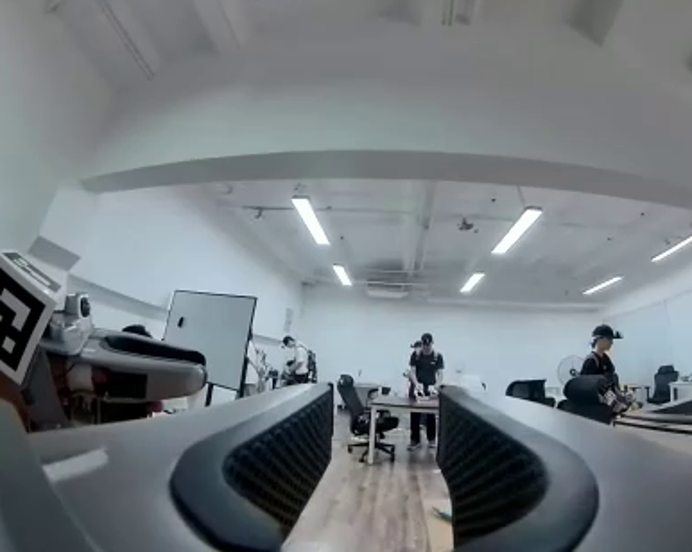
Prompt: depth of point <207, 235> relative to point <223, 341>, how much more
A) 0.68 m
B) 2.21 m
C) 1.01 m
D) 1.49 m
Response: C) 1.01 m

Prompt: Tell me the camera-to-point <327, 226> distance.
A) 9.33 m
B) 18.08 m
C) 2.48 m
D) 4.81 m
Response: D) 4.81 m

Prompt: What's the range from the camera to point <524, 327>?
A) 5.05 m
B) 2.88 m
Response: A) 5.05 m

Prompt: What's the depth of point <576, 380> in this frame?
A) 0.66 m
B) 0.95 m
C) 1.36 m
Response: C) 1.36 m

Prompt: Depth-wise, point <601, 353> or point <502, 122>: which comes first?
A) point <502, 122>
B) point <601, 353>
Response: A) point <502, 122>

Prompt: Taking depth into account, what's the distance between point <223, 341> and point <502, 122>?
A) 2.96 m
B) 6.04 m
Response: A) 2.96 m

